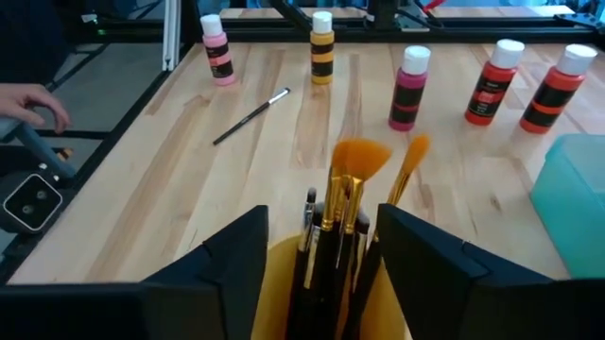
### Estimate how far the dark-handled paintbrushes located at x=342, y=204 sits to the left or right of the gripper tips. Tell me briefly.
0.4 inches to the right or so.

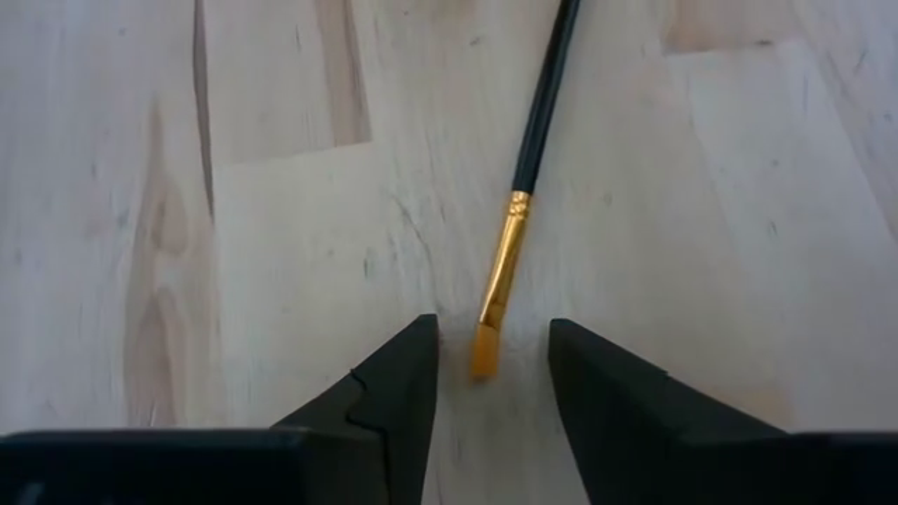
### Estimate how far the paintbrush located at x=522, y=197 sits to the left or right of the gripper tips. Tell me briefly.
0.3 inches to the right or so.

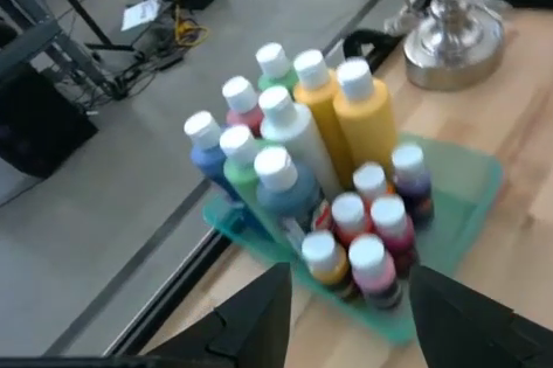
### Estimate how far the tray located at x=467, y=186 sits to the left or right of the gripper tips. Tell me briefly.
5.9 inches to the right or so.

